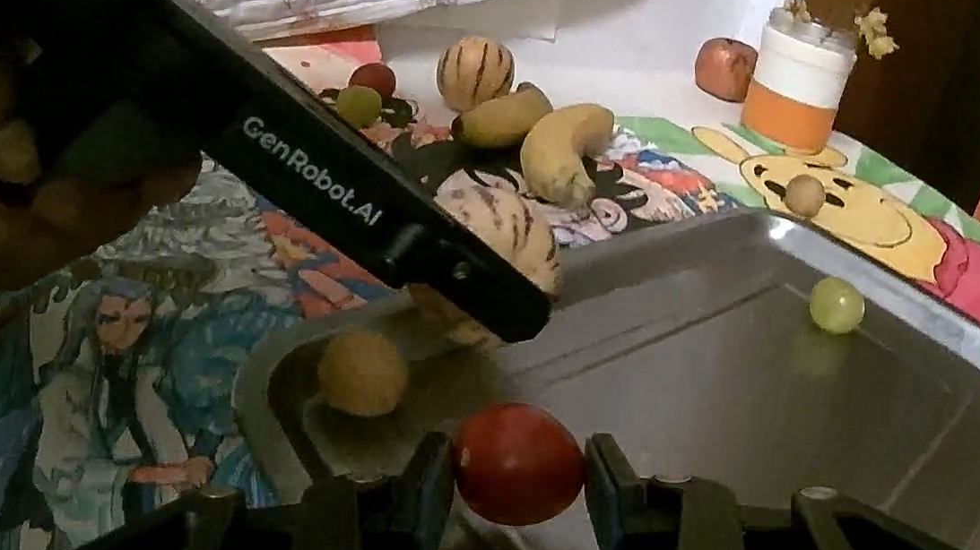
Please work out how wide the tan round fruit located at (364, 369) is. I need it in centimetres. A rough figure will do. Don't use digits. Three centimetres.
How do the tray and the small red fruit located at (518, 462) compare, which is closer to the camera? The small red fruit.
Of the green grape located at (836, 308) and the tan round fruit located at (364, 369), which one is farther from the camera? The green grape.
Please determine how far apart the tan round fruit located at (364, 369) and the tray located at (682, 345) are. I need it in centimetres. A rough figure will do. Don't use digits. Thirteen centimetres.
